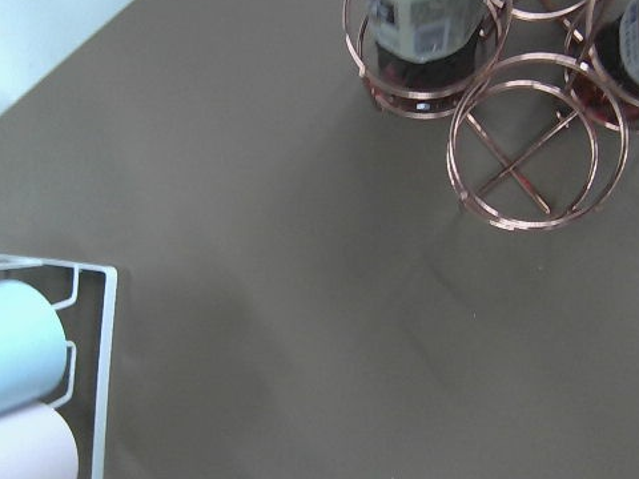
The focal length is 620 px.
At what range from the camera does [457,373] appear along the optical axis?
1.431 feet

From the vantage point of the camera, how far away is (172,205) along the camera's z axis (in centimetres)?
47.6

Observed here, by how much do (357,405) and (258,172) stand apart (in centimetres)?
18.5

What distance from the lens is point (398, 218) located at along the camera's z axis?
0.443 meters

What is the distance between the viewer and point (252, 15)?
46.2cm

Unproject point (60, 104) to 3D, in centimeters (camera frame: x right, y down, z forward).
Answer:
(-20.4, -10.7, 49.4)

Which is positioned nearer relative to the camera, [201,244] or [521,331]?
[521,331]

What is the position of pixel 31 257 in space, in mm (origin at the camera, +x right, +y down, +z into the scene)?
(-228, 14, 498)

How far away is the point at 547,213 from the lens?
422 mm

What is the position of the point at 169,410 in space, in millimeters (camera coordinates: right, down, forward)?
(-114, 130, 478)

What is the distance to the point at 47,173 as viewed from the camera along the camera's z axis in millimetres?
496

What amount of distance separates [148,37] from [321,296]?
0.784 feet

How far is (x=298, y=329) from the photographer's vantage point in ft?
1.503

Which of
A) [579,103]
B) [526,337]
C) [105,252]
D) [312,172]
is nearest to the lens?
[579,103]

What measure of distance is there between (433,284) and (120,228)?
0.796 ft

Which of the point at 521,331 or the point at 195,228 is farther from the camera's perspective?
the point at 195,228

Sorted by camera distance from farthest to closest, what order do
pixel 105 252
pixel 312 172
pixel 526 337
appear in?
pixel 105 252 → pixel 312 172 → pixel 526 337

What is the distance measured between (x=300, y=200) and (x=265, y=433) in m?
0.175

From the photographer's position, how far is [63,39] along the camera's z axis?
0.601 m

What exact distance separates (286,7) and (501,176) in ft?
0.656

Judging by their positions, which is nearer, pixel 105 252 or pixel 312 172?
pixel 312 172

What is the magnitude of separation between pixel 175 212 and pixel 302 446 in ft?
0.655

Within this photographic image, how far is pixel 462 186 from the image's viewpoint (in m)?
0.429
